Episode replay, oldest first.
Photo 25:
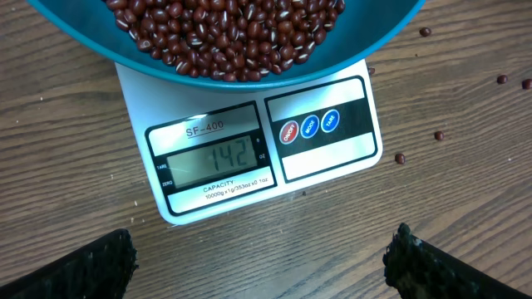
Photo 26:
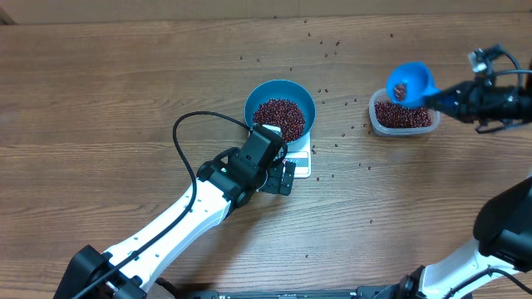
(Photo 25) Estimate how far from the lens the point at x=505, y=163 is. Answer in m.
about 0.22 metres

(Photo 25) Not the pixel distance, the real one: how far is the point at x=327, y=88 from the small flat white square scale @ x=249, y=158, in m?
about 0.07 metres

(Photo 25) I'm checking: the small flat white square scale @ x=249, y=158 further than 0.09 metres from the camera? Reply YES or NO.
YES

